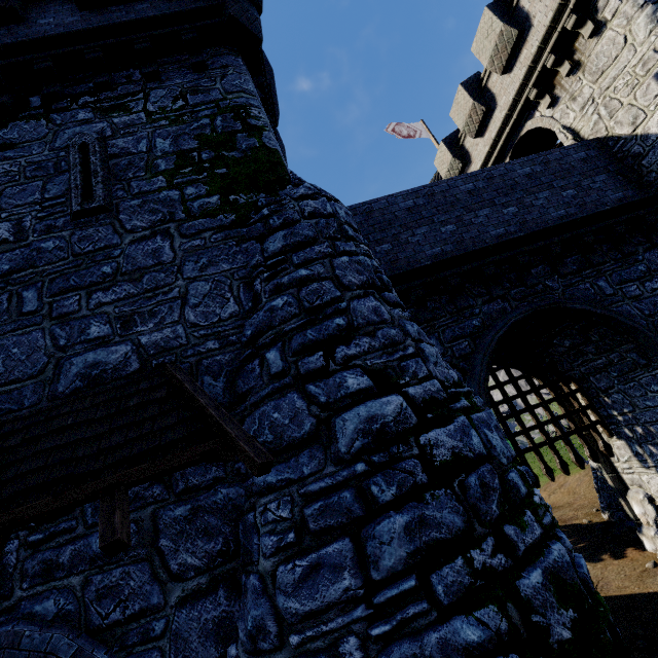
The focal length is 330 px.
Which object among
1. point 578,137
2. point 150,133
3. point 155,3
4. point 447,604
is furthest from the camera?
point 578,137

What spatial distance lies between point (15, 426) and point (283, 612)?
12.2ft

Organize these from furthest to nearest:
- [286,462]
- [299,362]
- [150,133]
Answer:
[150,133] > [299,362] > [286,462]

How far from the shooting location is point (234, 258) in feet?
17.0

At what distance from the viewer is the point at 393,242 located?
8.68 m

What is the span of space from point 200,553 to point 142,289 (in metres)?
3.64

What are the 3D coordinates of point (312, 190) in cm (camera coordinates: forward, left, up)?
(584, 30, 245)

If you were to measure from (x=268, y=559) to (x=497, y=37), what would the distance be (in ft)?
52.9

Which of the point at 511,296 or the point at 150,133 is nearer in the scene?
the point at 150,133

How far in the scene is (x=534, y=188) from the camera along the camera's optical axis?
9.36 metres

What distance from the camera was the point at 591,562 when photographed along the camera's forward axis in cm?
1016

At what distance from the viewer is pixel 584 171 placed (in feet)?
31.5

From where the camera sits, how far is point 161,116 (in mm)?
6551

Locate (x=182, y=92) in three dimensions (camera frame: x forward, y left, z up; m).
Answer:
(6.85, 3.05, 4.94)

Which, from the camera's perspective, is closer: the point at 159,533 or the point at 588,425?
the point at 159,533

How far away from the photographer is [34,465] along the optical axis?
3.35 m

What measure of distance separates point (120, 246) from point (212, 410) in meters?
3.61

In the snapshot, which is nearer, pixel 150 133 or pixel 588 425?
pixel 150 133

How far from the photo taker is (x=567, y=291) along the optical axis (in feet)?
28.1

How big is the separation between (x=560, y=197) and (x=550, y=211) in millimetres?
634

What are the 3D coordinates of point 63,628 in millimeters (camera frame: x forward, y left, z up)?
(3346, 2703, -3048)

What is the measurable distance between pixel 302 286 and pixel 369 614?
3.67 metres

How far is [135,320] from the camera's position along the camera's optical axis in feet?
15.6
